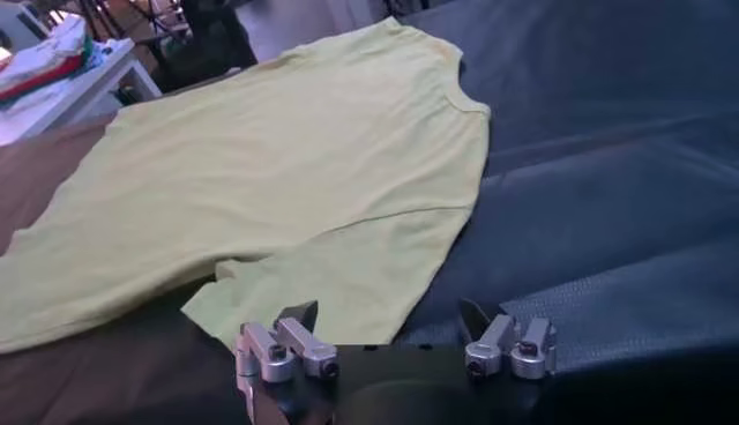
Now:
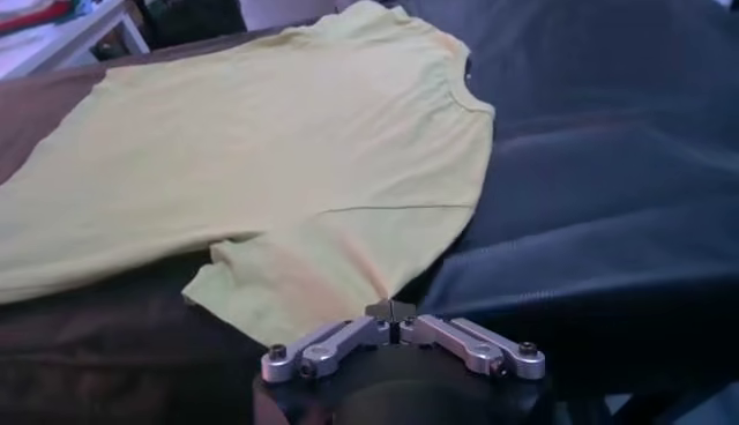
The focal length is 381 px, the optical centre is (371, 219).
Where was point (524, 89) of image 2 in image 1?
[531, 105]
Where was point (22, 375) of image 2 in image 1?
out of view
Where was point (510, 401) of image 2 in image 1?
on the gripper
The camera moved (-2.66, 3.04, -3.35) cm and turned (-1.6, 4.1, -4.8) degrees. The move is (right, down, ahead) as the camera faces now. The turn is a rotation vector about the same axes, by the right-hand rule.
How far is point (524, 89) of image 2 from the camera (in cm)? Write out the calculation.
In image 1: (531, 105)
Lens distortion: small
Corrected for the turn = (531, 105) rotated by (1.6, -4.1, 4.8) degrees = (510, 109)
Shift in y = 109 - 89 = 20 px
Pixels from centre = 109 - 219 = -110 px
Depth = (focal length * move down - pixels from centre * move ahead) / shift = (381 * 3.04 - (-110) * (-3.35)) / 20 = (1158.24 - 368.5) / 20 = 789.74 / 20 = 39.5 cm
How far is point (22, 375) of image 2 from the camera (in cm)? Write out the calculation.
In image 1: out of view, so can't triangulate
Estimated depth ~ 28.7 cm
